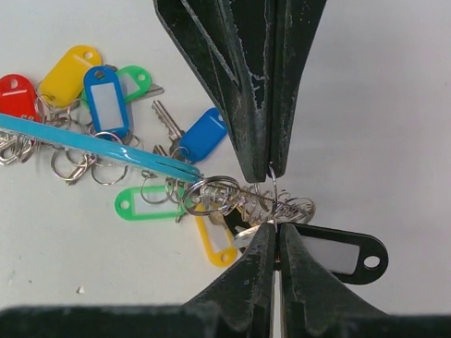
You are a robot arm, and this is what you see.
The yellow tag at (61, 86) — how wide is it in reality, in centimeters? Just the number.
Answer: 2.2
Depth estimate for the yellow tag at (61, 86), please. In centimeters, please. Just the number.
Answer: 25.7
